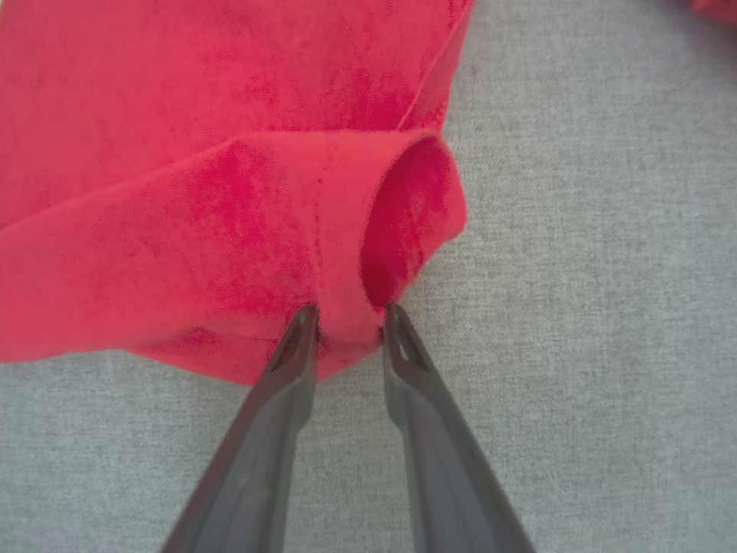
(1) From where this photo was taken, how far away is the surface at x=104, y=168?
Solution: 11.2 cm
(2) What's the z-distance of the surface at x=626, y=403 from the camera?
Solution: 11.1 cm
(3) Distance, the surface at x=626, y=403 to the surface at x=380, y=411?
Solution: 7.5 cm
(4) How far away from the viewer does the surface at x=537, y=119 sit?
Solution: 12.0 cm
